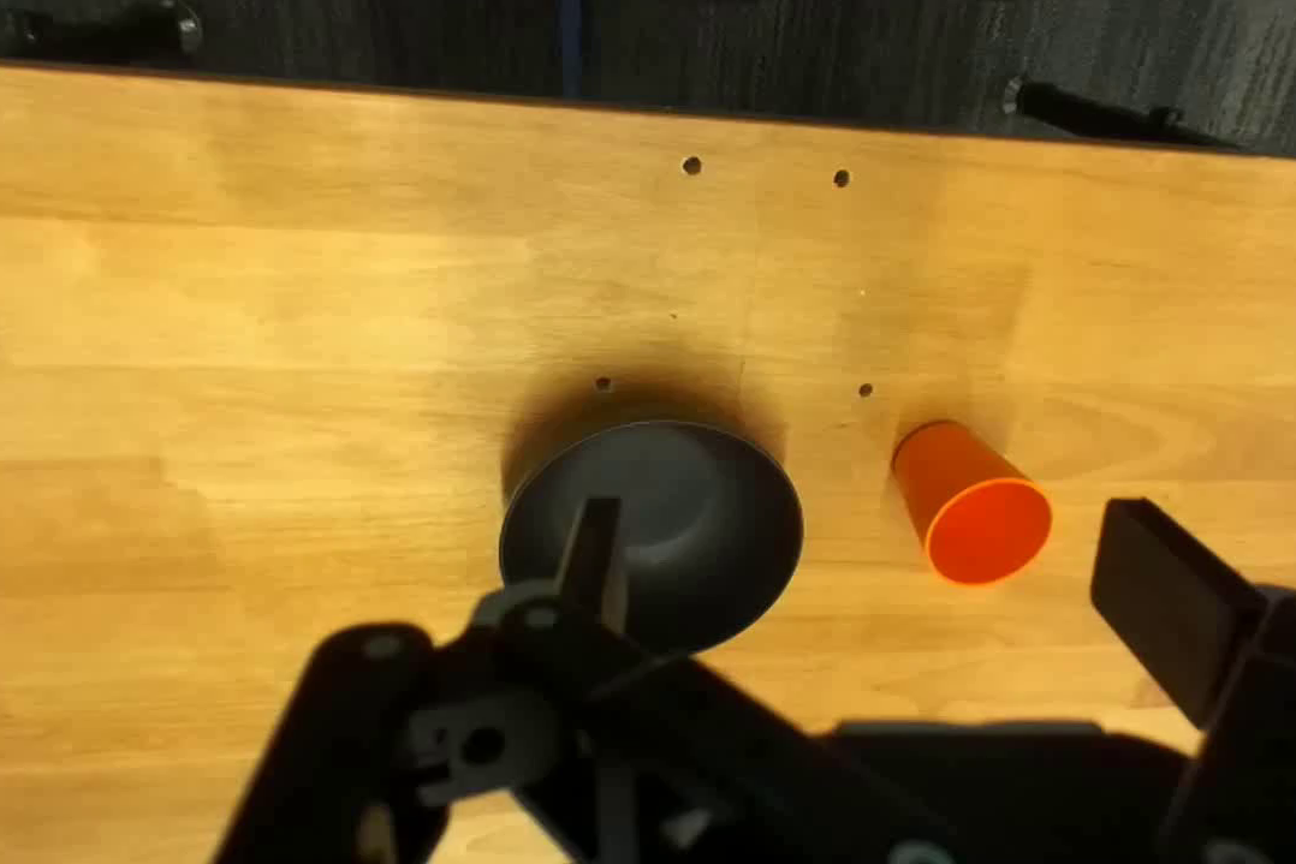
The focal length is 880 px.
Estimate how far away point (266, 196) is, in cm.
43.6
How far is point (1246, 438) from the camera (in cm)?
60.9
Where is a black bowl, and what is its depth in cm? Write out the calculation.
Location: (711, 525)
Opposite edges: (538, 470), (785, 586)
Apparent size = √((785 − 538)² + (586 − 470)²) = 273 px
True size ≈ 17.3 cm
Distance = focal length × true size ÷ apparent size = 880 × 17.3 ÷ 273 = 55.8 cm
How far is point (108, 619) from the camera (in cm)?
55.0
